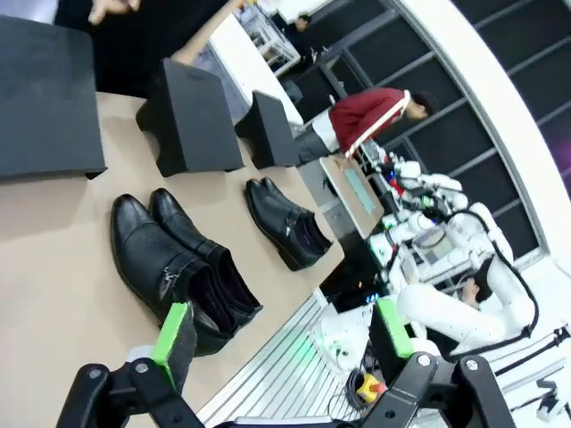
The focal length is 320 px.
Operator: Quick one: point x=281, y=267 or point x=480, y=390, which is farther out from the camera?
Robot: Point x=281, y=267
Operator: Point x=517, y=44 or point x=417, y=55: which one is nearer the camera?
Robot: Point x=517, y=44
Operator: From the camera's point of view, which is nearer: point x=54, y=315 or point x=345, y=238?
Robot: Point x=54, y=315
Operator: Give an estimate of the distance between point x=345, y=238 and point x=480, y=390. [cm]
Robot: 188.4 centimeters
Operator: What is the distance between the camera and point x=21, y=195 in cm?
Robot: 33.0 centimeters
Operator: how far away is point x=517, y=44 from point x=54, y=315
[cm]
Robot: 448.0 centimeters
